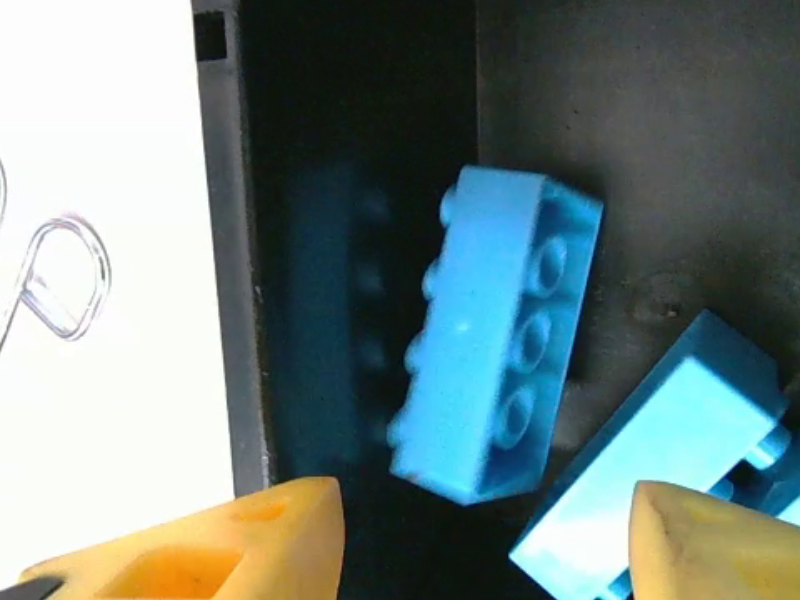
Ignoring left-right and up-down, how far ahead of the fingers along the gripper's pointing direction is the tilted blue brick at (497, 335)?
4.2 cm
